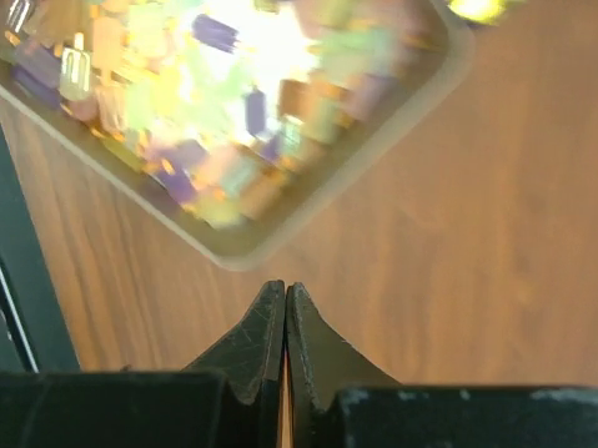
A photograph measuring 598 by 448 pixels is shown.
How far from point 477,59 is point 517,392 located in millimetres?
337

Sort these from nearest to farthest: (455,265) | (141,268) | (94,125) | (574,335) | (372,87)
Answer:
(94,125), (372,87), (141,268), (455,265), (574,335)

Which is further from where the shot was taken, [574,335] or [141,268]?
[574,335]

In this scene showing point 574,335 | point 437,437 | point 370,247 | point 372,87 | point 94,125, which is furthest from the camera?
point 574,335

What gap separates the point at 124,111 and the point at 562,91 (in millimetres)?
302

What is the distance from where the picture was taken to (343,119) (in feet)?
1.03

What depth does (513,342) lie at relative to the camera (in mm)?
460

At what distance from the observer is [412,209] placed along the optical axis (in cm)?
36.8

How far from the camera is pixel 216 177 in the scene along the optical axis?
0.31 meters

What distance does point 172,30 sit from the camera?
0.27m

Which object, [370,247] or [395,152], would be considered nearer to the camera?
[395,152]

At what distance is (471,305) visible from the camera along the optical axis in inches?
16.75

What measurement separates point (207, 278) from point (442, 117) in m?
0.20

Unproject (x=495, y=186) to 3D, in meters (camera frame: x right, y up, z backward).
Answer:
(0.150, 0.029, -0.378)

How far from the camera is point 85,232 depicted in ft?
1.03

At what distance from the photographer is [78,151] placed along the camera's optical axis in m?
0.24

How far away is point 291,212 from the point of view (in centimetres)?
29.4

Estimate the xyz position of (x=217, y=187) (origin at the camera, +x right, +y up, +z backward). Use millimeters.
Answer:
(-51, 23, -310)

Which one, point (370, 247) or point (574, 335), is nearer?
point (370, 247)

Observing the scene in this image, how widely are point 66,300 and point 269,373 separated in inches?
11.46

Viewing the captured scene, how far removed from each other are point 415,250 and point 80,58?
265 millimetres

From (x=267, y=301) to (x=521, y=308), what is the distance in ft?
1.26

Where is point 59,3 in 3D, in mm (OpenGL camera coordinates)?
(-124, 114, -252)
